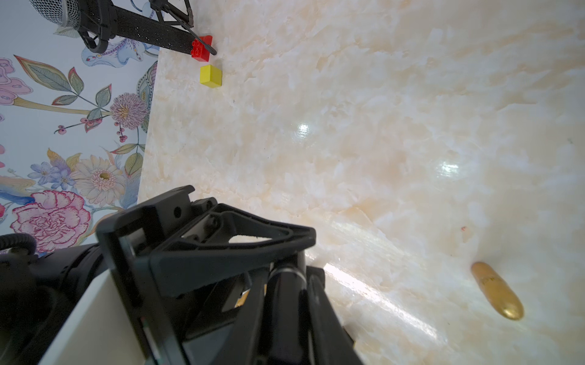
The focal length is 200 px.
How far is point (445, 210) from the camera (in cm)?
22.3
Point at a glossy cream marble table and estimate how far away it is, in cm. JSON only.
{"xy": [348, 141], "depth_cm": 27.8}
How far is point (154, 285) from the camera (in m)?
0.10
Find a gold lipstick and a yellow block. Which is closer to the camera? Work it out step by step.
Gold lipstick: at (497, 290), depth ≈ 16.4 cm
Yellow block: at (211, 75), depth ≈ 38.5 cm
Compare the depths: 16.4 < 38.5
Closer to the camera: gold lipstick
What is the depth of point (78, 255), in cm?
13.9
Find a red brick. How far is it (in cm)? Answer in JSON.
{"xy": [201, 47], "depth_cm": 40.9}
